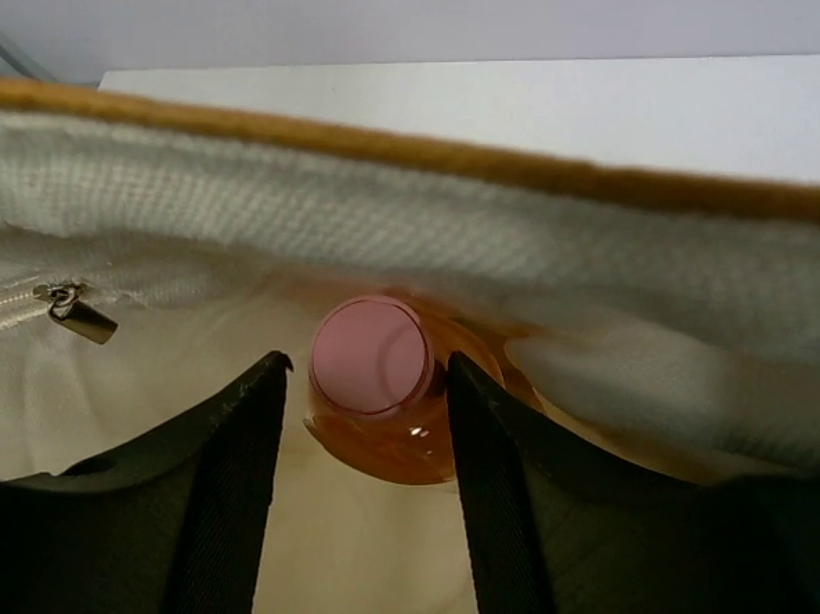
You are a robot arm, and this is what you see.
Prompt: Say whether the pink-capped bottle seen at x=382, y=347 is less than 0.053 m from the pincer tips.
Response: yep

